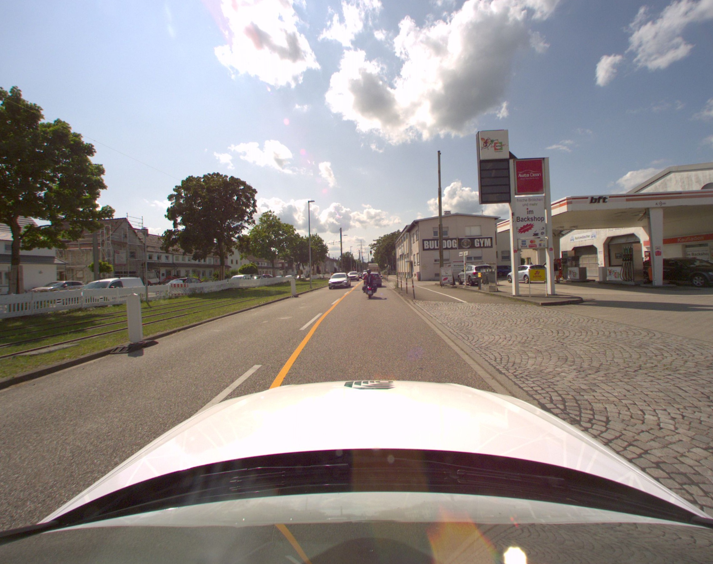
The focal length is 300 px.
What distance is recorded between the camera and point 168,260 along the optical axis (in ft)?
163

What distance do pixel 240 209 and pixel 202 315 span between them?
2131 centimetres

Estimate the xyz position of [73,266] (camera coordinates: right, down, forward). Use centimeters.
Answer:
(-3458, -192, 3765)

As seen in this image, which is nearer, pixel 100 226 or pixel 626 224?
pixel 100 226

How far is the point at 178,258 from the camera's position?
52.3 meters

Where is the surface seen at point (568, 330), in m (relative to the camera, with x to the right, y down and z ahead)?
(4.53, 1.02, 6.32)

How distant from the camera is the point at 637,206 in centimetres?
1516

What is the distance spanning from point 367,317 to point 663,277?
17.0 metres

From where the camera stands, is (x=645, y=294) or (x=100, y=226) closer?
(x=645, y=294)

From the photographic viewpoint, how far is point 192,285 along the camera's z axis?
2500cm

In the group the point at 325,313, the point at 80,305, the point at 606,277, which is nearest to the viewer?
the point at 325,313

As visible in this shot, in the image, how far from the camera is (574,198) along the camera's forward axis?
50.5 ft

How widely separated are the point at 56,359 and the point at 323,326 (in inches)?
207

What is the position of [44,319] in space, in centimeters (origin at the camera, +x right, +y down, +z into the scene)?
(-1290, 149, 1285)

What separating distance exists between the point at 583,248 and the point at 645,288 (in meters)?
19.3

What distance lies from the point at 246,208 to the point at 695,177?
39.0 metres

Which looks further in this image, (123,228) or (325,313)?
(123,228)

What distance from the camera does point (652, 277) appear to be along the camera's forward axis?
15762mm

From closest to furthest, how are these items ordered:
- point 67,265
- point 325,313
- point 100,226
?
point 325,313
point 100,226
point 67,265

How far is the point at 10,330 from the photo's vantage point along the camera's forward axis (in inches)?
410

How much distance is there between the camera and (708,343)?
4880mm

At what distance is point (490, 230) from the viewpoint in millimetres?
36293

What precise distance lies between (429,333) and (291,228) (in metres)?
46.0
